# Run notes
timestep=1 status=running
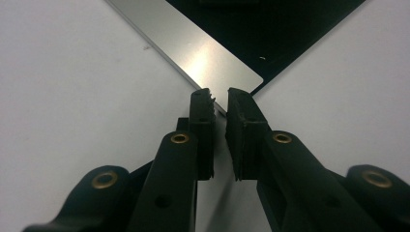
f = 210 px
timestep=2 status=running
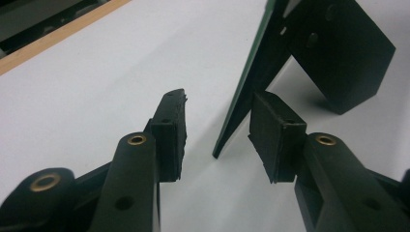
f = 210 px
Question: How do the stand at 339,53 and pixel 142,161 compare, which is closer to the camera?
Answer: pixel 142,161

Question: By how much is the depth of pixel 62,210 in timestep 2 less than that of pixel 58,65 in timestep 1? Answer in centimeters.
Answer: 8.3

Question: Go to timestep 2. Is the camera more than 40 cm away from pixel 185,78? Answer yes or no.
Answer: no

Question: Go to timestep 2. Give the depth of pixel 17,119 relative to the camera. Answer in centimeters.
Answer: 22.6

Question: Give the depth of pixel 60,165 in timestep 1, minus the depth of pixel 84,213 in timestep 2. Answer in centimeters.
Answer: 4.5

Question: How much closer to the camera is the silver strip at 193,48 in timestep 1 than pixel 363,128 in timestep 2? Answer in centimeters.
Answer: 4.5

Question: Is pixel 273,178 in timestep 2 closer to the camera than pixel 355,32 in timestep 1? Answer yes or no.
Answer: yes

